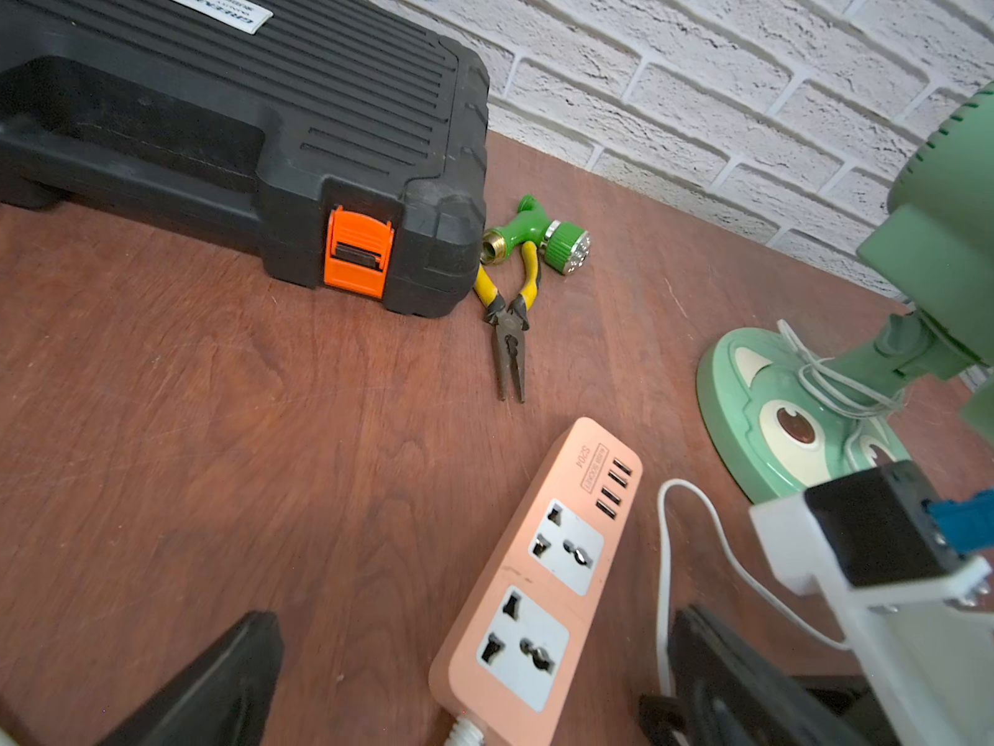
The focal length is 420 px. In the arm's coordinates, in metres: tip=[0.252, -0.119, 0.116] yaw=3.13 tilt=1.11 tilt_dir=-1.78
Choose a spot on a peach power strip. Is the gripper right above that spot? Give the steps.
Peach power strip: pixel (502, 672)
Going straight down, the gripper lands at: (386, 650)
Gap right in the image ~ 0.041 m
Gap up in the image ~ -0.008 m
Image right, in the arm's axes = (cos(yaw), sin(yaw)) = (cos(3.13), sin(3.13)) = (-1.000, 0.012)
Image up, in the arm's axes = (-sin(yaw), cos(yaw)) = (-0.012, -1.000)
Move = gap right * image right + gap up * image up = 0.041 * (-1.000, 0.012) + (-0.008) * (-0.012, -1.000) = (-0.041, 0.008) m
Goal = tip + move = (0.252, -0.119) + (-0.041, 0.008) = (0.211, -0.111) m
Distance to move = sqrt((-0.041)**2 + 0.008**2) = 0.042 m
Lined up (within 0.02 m)? 0.042 >= 0.02, so no
